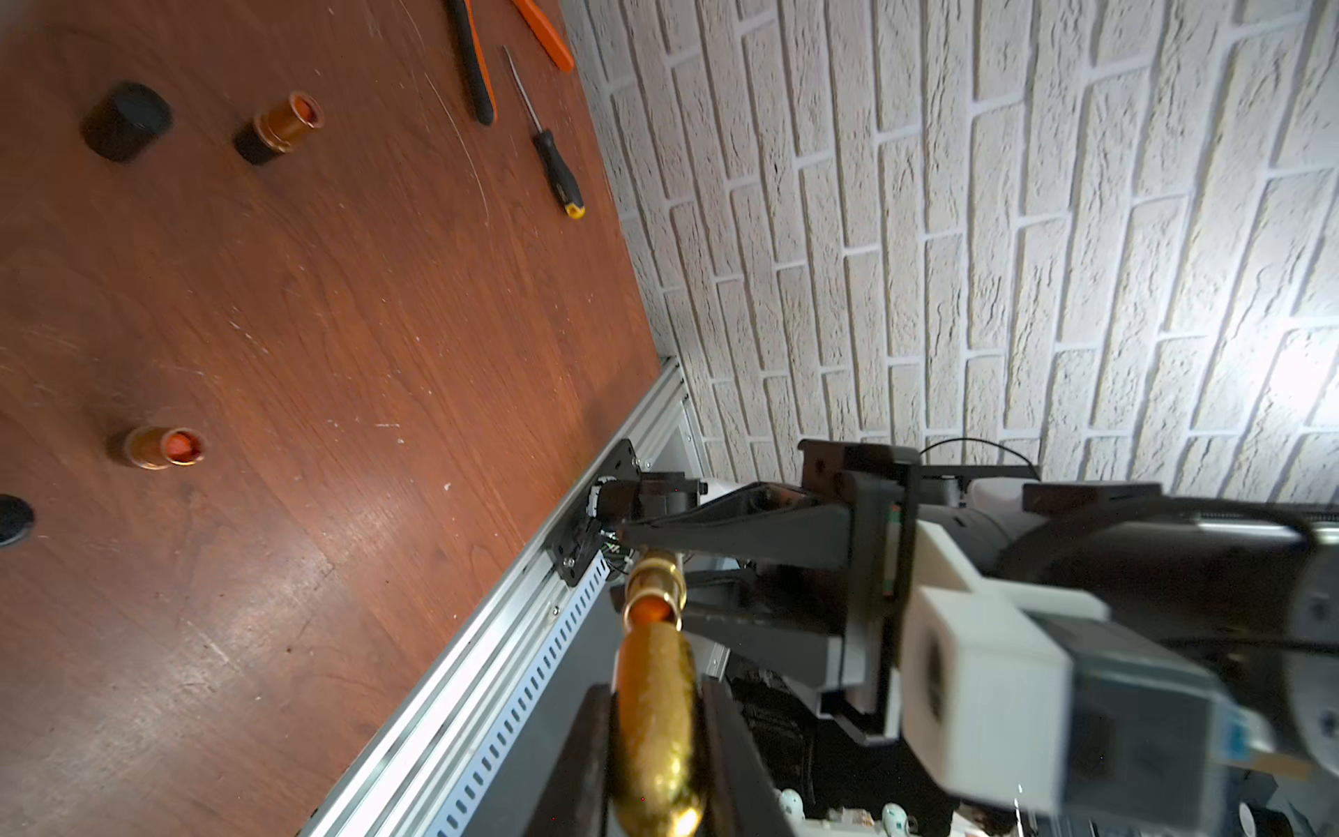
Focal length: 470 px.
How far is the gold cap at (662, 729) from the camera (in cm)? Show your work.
True size ≈ 1.3 cm
Endpoints: (617, 729), (697, 729)
Size in pixels = 697 - 617 = 80 px
Depth = focal length · true size / size in pixels = 470 · 1.3 / 80 = 7.6 cm
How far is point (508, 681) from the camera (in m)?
0.454
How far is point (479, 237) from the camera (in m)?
0.439
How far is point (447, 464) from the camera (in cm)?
40.6
